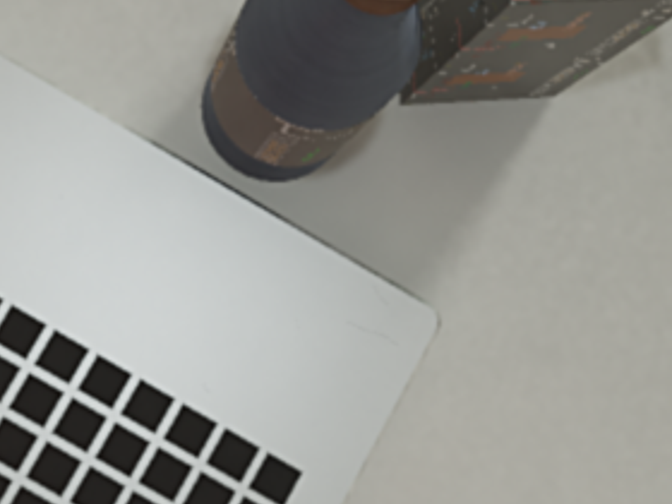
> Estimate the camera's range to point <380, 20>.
About 0.493 m.
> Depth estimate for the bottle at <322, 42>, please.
About 0.523 m.
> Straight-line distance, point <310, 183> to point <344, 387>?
About 0.084 m.
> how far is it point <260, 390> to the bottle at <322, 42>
About 0.191 m.
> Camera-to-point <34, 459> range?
About 0.653 m.
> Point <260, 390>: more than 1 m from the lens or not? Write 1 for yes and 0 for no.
0
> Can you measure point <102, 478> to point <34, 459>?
About 0.026 m.
